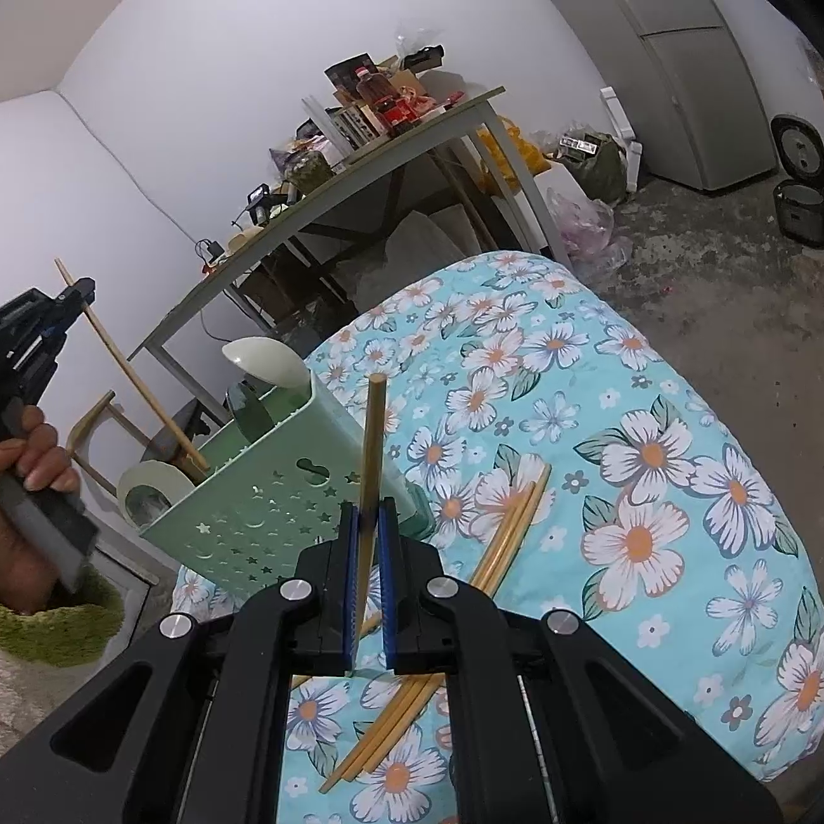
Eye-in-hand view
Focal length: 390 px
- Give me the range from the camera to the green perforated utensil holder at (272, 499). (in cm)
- 25.0 centimeters
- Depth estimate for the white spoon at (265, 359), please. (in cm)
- 22.9 centimeters
